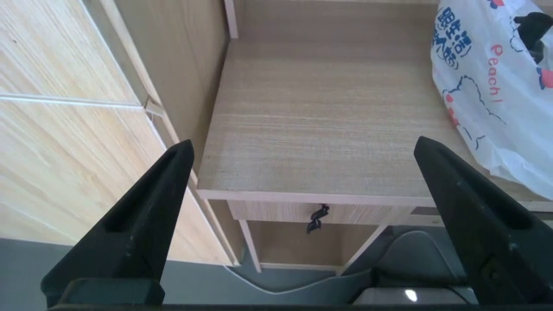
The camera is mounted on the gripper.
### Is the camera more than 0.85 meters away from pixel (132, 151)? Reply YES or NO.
NO.

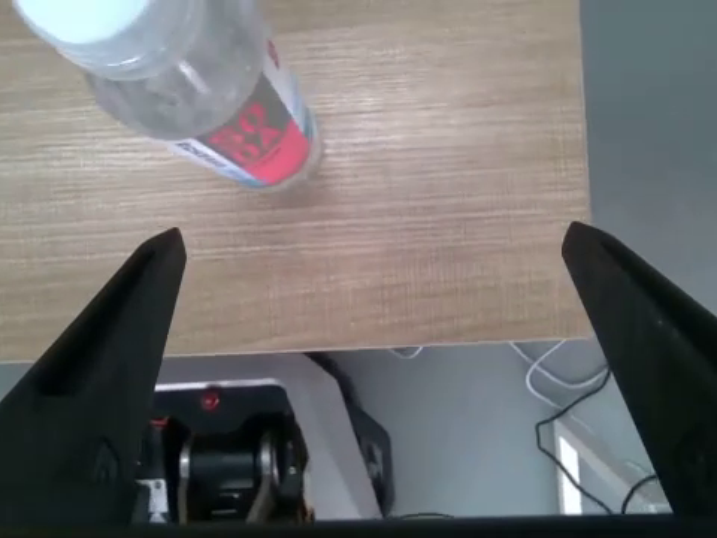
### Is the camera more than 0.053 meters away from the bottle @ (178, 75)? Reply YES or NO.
YES.

